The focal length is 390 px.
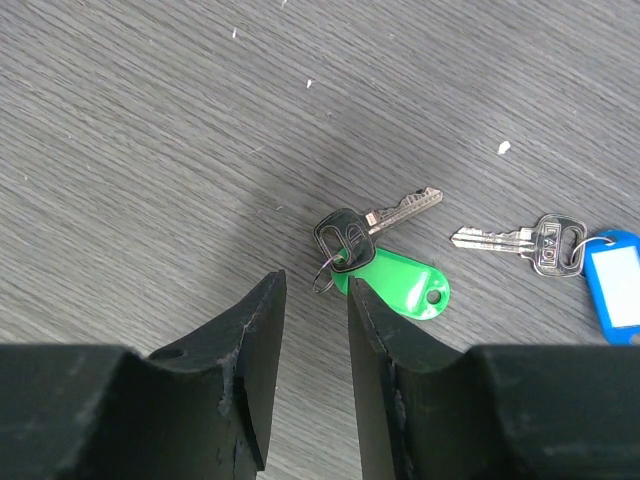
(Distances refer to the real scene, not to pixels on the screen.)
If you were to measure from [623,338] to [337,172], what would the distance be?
12.8 cm

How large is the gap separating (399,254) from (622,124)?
0.100 m

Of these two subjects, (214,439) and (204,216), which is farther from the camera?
(204,216)

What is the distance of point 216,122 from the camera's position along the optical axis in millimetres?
153

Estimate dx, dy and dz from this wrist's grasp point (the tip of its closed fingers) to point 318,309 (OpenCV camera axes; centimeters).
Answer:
(0.2, 1.0, 1.0)

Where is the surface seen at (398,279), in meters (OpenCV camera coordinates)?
(0.031, 0.016, 0.155)

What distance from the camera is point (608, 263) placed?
5.91 inches

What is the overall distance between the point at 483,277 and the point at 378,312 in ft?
0.235

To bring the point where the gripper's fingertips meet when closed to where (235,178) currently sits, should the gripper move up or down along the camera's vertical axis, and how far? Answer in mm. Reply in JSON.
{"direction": "up", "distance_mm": 42}

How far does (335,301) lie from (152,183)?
3.44 inches

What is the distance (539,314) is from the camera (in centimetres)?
15.8

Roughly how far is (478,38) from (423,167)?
0.174 feet

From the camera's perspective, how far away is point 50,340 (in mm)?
163

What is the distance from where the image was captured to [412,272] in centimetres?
15.5

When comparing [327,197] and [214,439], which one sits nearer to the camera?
[214,439]

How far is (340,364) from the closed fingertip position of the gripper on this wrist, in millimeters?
37

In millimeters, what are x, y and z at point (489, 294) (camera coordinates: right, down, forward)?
(68, 22, 158)

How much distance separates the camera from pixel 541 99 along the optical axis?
0.150 meters

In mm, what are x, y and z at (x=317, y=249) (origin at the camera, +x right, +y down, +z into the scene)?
(-2, 4, 157)

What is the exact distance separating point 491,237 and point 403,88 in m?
0.068

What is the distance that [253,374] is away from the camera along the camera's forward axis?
8.4cm

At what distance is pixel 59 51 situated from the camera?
15.1cm

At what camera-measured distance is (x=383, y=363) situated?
0.070m

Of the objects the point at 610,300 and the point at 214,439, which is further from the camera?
the point at 610,300

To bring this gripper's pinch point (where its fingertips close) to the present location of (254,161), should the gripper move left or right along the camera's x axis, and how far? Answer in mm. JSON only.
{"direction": "left", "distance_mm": 24}
